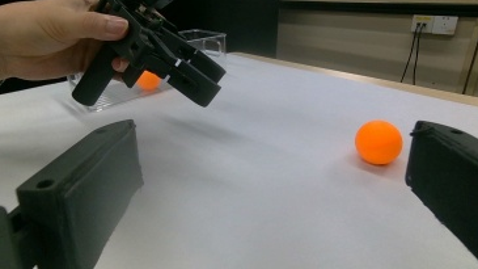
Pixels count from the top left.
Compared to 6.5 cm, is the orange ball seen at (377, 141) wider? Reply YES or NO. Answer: NO
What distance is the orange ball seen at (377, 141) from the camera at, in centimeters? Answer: about 24.4 cm
